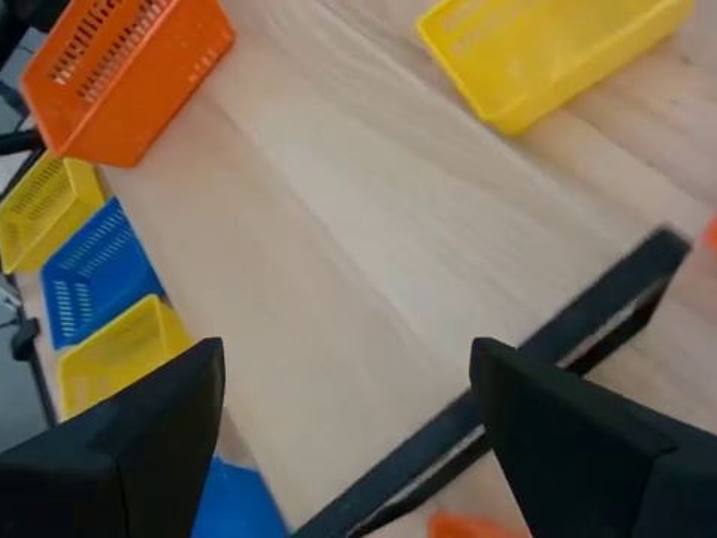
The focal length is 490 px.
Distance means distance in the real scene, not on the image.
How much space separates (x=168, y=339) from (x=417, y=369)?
11.24 inches

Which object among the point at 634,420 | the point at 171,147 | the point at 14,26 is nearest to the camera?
the point at 634,420

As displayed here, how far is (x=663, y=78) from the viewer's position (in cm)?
35.5

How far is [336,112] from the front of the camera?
0.914ft

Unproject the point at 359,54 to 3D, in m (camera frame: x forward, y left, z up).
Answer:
(0.284, 0.000, 0.125)

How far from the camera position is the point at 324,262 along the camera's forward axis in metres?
0.256

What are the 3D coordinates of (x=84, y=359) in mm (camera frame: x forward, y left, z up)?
(482, 290, -96)

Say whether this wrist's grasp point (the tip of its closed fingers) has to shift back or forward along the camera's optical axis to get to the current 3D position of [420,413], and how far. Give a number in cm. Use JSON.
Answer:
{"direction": "forward", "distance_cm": 10.6}

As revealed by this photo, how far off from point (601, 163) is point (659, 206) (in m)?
0.048

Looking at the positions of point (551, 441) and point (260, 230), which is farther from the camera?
point (260, 230)

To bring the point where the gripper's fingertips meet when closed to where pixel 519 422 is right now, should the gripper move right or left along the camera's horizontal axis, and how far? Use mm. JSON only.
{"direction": "right", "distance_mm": 29}

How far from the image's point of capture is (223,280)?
284 millimetres

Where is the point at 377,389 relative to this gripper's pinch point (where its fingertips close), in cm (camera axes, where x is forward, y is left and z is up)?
(11.8, -0.9, -3.7)

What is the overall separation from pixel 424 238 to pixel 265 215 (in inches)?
3.85

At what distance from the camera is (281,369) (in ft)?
0.827

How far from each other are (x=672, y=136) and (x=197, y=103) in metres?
0.325

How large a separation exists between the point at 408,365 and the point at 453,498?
0.570 feet

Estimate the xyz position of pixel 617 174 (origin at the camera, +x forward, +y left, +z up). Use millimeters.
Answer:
(352, -178, 65)

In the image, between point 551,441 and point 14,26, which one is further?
point 14,26

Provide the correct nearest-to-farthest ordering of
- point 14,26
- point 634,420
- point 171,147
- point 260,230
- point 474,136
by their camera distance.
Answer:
1. point 634,420
2. point 474,136
3. point 260,230
4. point 171,147
5. point 14,26

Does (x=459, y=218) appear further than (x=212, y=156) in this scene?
No

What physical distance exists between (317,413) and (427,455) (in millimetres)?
73

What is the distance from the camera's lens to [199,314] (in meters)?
0.289

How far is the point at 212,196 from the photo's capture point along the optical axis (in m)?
0.304

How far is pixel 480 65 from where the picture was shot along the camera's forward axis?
410 mm

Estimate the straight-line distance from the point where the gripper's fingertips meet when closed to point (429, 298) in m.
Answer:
0.123

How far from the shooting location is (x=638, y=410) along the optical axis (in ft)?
0.245
